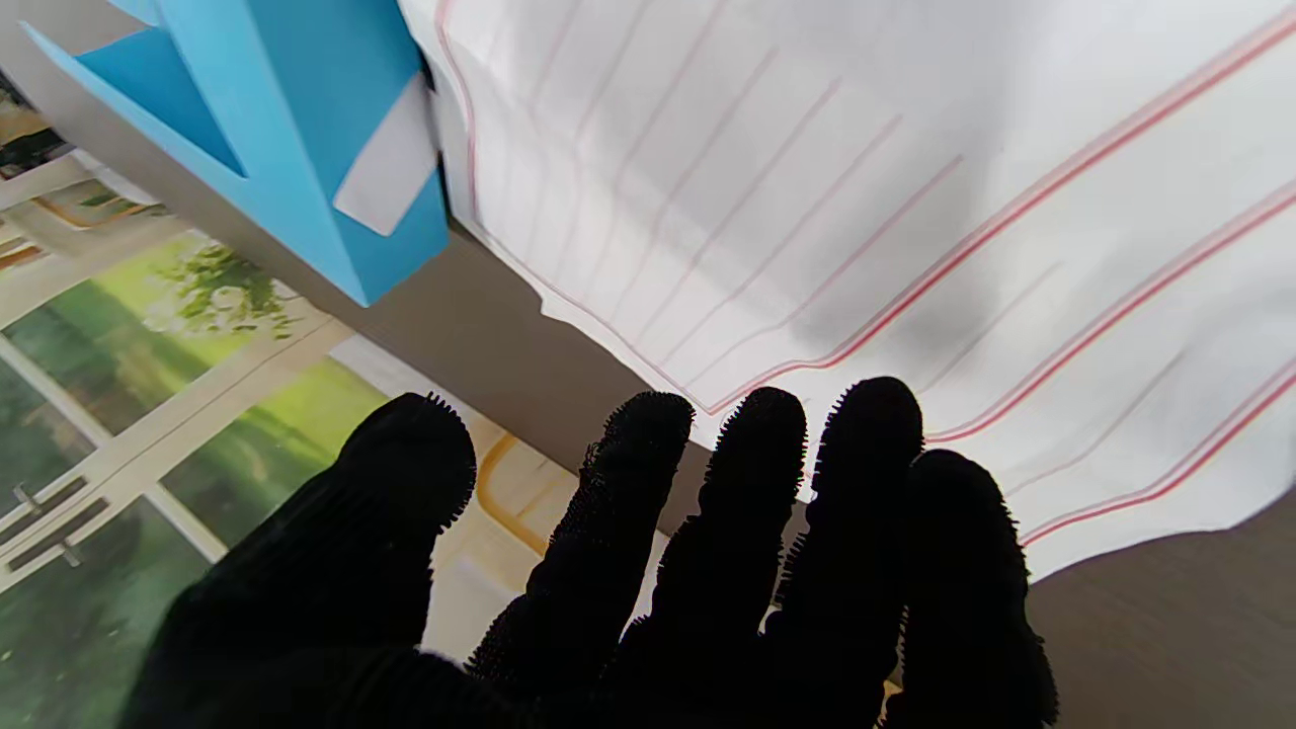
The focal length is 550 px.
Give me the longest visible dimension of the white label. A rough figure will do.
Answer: 0.05 meters
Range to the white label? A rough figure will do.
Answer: 0.22 meters
